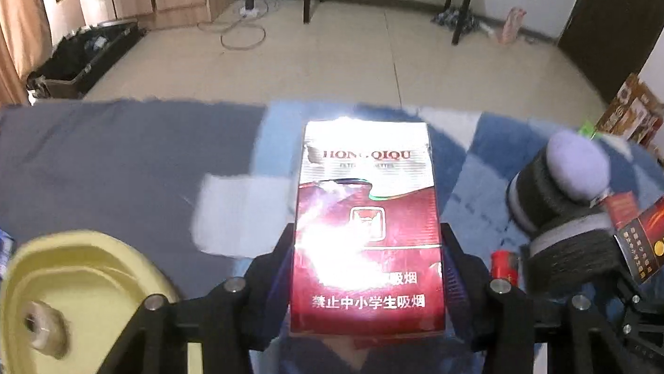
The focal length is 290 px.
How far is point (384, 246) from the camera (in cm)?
9.9
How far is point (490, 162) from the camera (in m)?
0.261
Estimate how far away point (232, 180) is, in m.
0.228
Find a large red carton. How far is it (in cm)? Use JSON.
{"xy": [367, 257], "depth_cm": 9.7}
